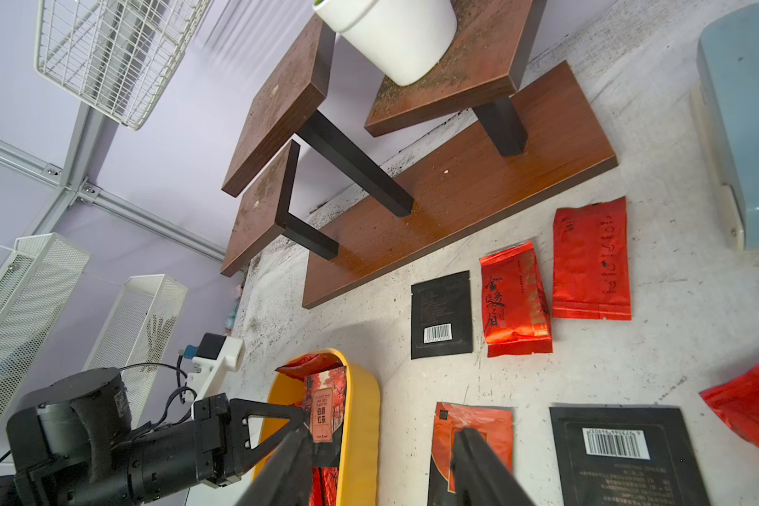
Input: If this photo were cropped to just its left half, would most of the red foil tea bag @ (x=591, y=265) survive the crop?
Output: no
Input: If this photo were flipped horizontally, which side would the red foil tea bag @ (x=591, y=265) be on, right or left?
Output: left
